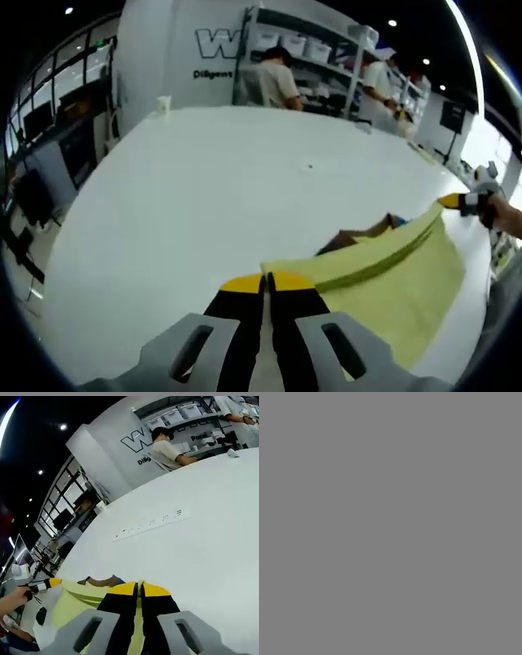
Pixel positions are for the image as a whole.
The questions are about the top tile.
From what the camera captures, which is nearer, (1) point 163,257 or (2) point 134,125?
(1) point 163,257

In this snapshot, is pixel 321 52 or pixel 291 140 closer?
pixel 291 140

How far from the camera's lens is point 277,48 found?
0.967 meters

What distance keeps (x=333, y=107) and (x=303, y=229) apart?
2.376 metres

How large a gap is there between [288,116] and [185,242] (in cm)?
71.1

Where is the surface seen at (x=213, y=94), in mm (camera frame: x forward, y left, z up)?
(1999, 713, 1400)

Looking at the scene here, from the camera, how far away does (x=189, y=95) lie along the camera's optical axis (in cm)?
187.1

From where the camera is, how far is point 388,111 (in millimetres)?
1110

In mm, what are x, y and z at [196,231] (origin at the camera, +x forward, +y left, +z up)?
(192, 81, -40)

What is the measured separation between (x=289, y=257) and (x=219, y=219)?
0.098 meters

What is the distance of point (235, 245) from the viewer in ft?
0.612

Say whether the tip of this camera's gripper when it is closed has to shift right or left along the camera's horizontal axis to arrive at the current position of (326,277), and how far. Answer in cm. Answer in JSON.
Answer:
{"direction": "right", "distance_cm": 5.7}

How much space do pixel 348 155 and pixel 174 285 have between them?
1.654ft

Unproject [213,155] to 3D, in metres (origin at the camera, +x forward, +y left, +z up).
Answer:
(0.339, 0.107, 0.087)

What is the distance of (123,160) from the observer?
0.288 metres

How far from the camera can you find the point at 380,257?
155 millimetres

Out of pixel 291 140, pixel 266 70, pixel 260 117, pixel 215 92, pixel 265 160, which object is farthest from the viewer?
pixel 215 92

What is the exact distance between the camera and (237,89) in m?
2.030

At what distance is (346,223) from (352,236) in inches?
1.19

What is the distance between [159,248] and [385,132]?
1590 millimetres

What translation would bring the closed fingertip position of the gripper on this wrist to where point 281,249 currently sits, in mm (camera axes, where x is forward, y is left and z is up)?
(66, -21, -8)

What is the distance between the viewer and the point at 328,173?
0.345 meters

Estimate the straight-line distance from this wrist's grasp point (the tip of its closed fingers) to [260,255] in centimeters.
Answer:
5.9

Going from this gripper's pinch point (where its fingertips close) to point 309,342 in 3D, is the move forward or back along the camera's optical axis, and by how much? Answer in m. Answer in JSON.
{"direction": "back", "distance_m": 0.079}

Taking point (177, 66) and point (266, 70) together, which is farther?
point (177, 66)

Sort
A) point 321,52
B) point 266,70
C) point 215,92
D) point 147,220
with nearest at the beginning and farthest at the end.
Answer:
point 147,220, point 266,70, point 321,52, point 215,92

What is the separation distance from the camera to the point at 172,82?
5.427ft
